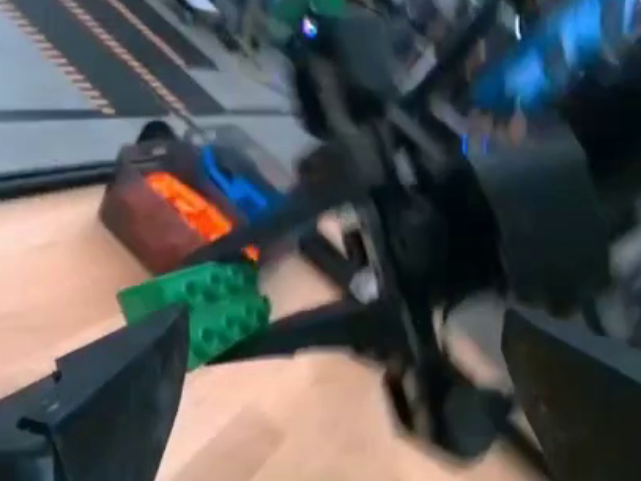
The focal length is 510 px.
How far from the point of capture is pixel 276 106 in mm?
3822

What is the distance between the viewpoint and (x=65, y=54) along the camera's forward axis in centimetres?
244.8

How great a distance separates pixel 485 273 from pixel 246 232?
0.095 m

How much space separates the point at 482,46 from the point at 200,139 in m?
0.786

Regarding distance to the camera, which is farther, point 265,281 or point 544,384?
point 265,281

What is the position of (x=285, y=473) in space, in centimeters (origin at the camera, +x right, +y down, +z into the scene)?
(-3.1, 20.8, 45.1)

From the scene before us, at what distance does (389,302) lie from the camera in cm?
19.9

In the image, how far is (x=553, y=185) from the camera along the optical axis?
169 millimetres

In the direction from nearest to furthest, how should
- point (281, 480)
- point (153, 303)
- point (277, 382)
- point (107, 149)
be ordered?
1. point (153, 303)
2. point (281, 480)
3. point (277, 382)
4. point (107, 149)

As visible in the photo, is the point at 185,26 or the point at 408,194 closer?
the point at 408,194

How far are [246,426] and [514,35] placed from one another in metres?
1.035

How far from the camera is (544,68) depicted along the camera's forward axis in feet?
4.103

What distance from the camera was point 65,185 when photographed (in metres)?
0.539

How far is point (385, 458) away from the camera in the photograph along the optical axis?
54.7 cm

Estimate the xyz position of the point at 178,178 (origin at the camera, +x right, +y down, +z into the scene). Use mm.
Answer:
(-176, -76, 624)

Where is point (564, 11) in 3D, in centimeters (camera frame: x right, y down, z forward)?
(51.1, -48.0, 109.8)

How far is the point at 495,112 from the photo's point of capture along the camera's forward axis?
1287 millimetres

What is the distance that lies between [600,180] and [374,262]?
9.6cm

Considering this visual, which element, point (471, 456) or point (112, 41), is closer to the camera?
point (471, 456)

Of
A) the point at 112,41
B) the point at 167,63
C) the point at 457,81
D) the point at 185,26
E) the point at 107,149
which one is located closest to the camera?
the point at 457,81

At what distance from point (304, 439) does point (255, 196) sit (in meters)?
0.345

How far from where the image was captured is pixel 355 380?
613 millimetres

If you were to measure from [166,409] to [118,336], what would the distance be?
0.062 feet
